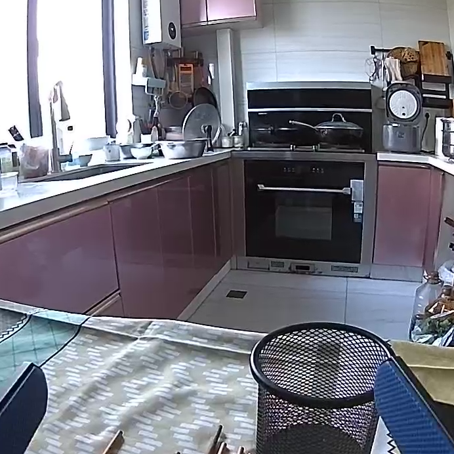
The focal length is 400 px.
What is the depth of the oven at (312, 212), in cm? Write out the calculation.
True span ≈ 88.8 cm
Opposite edges: (236, 208), (374, 216)
Span in pixels = √((374 − 236)² + (216 − 208)²) = 138 px
Distance = focal length × true span / span in pixels = 400 × 88.8 / 138 = 257.4 cm
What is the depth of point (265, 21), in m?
2.67
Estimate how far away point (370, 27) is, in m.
2.43
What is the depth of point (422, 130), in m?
2.44
